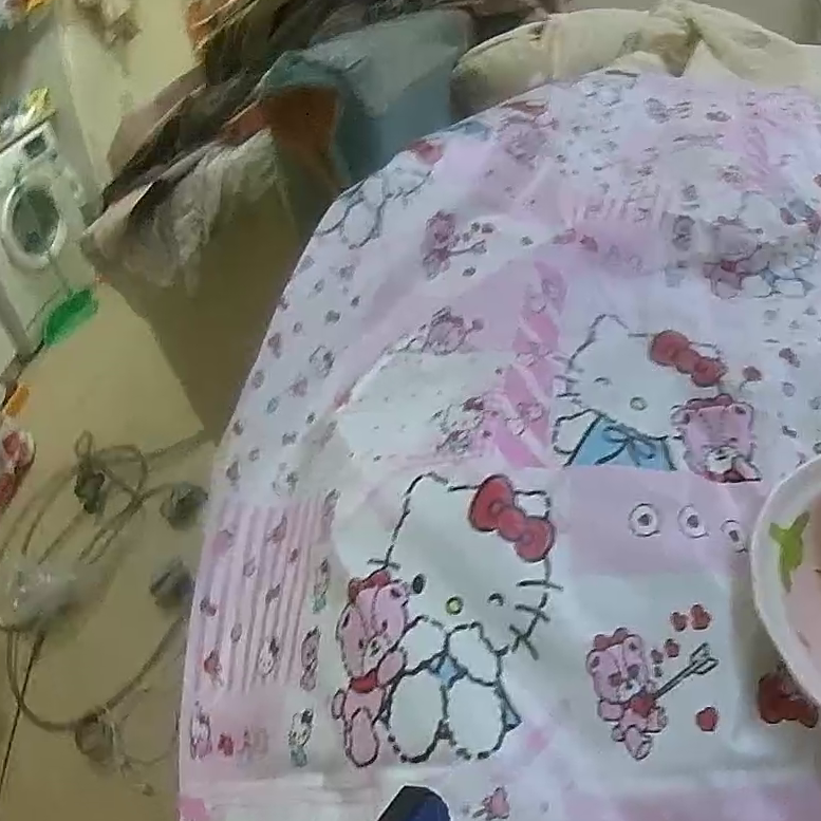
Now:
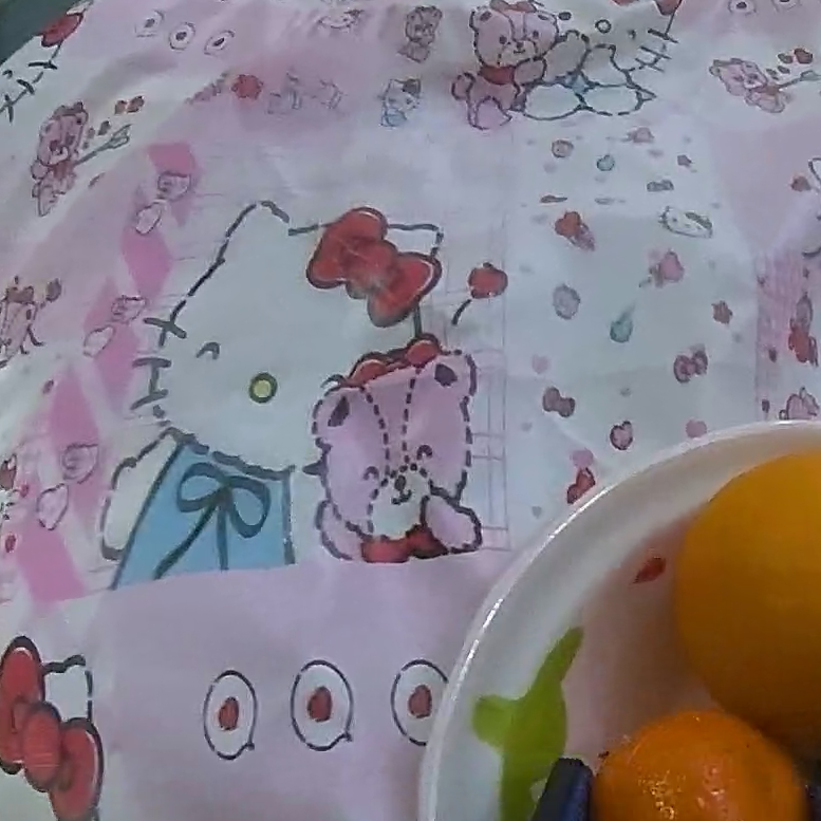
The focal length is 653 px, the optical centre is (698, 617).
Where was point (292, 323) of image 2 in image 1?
[647, 377]
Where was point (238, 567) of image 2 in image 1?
[645, 468]
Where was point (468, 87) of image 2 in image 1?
[711, 271]
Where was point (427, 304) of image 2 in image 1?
[723, 381]
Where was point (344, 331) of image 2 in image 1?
[677, 385]
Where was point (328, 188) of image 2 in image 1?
[644, 315]
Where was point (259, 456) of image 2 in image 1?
[645, 430]
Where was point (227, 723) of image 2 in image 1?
[643, 523]
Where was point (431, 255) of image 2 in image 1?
[718, 359]
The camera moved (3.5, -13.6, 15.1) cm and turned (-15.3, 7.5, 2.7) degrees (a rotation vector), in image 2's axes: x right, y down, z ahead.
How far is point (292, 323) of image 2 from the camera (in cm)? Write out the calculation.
Match in image 1: (647, 377)
Lens distortion: too large to triangulate
Estimated depth ≈ 14.3 cm
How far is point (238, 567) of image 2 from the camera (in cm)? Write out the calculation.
Match in image 1: (645, 468)
Lens distortion: too large to triangulate
Estimated depth ≈ 12.1 cm
